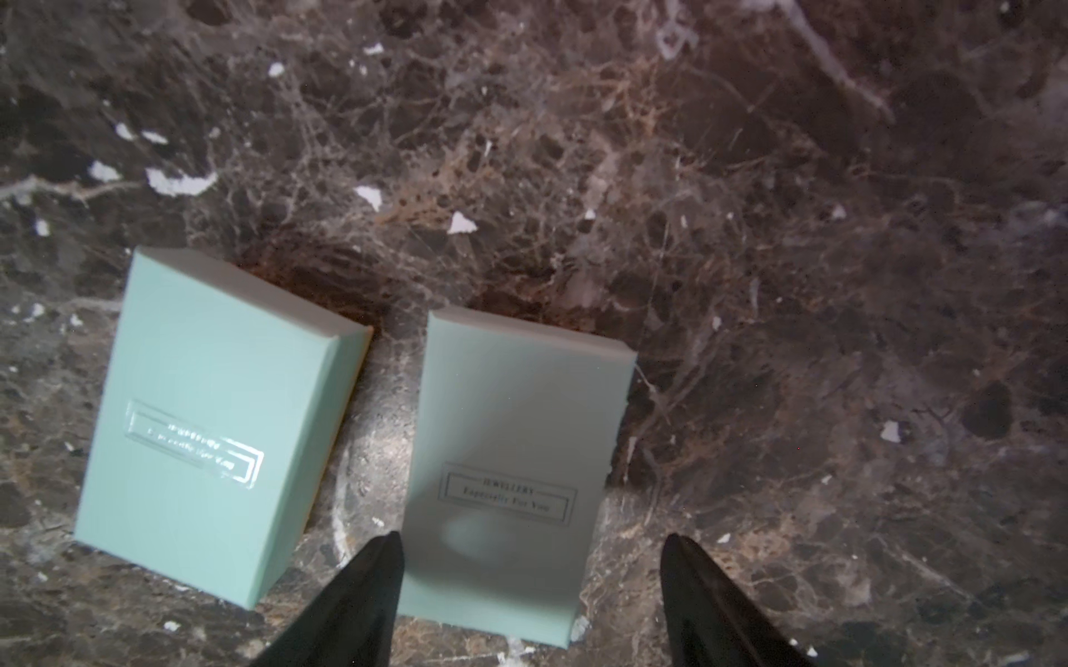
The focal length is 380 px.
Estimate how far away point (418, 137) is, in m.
0.110
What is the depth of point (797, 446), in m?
0.122
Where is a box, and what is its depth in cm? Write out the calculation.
Pixel: (524, 387)
Edges: (413, 457), (602, 496)
Size in pixels = sqrt((602 - 413)**2 + (496 - 457)**2) = 193 px
True size ~ 4.9 cm
Depth = focal length * true size / size in pixels = 380 * 4.9 / 193 = 9.6 cm
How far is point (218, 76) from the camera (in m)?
0.108
